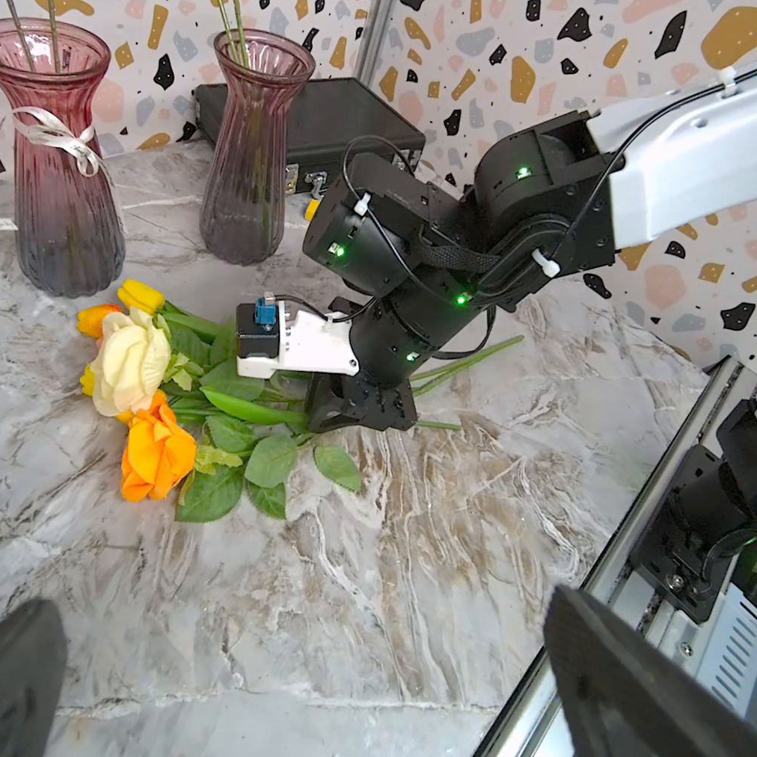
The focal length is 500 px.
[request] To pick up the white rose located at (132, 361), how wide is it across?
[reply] 2.0 inches
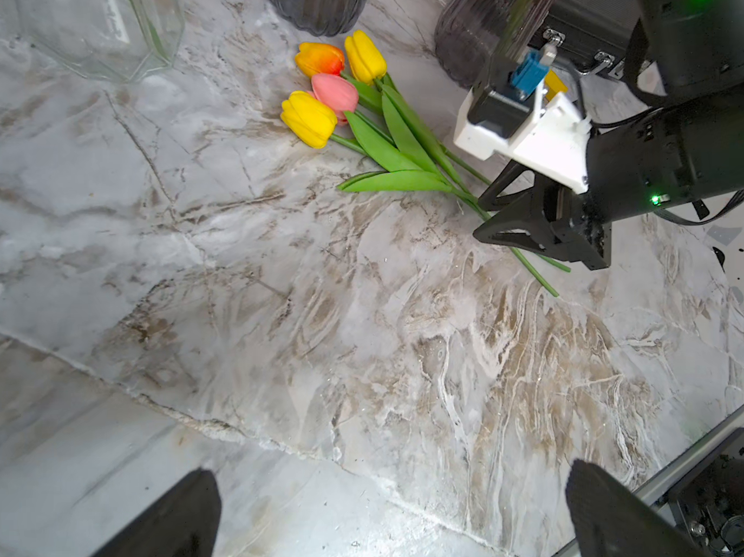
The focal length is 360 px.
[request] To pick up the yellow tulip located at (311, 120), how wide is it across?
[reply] 1.2 inches
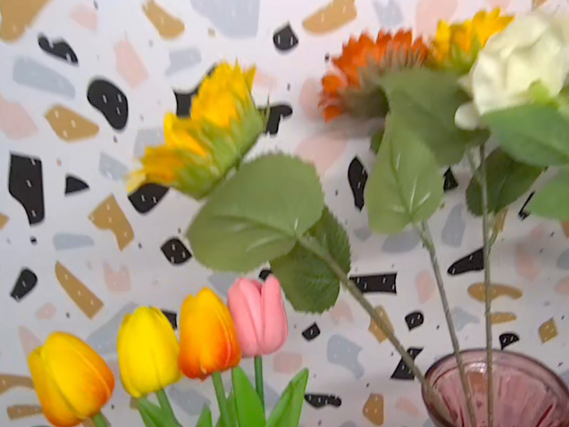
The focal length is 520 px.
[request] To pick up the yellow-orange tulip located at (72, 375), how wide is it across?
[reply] 1.6 inches
